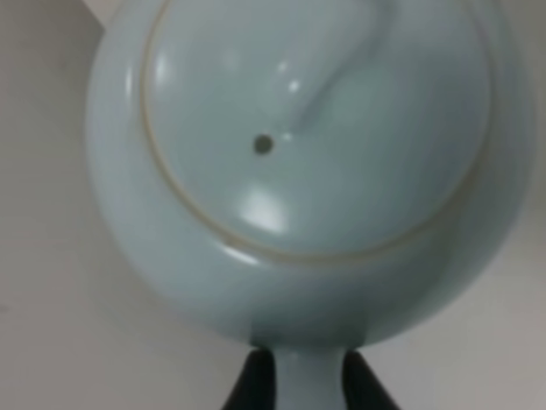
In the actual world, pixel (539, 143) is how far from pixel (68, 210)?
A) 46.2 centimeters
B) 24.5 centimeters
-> B) 24.5 centimeters
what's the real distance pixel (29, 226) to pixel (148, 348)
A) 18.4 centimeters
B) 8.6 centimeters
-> B) 8.6 centimeters
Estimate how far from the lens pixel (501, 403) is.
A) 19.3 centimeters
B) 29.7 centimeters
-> B) 29.7 centimeters
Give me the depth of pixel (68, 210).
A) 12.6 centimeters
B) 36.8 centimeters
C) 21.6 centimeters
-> B) 36.8 centimeters
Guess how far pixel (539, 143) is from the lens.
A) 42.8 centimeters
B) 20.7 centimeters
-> B) 20.7 centimeters
